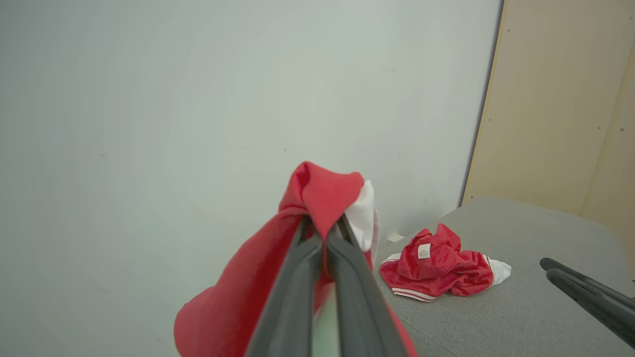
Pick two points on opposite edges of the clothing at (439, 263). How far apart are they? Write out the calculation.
Physical span ≈ 14.8 cm
Opposite edges: (416, 235), (464, 295)
Apparent span = √((464 - 416)² + (295 - 235)²) = 77 px
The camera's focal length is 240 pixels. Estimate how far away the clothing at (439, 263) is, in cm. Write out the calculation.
Depth = focal length · physical span / apparent span = 240 · 14.8 / 77 = 46.1 cm
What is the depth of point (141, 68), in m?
0.39
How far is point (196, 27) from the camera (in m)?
0.43
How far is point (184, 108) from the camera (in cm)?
44.9
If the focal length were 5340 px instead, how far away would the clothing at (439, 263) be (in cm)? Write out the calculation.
Depth = focal length · physical span / apparent span = 5340 · 14.8 / 77 = 1026.4 cm
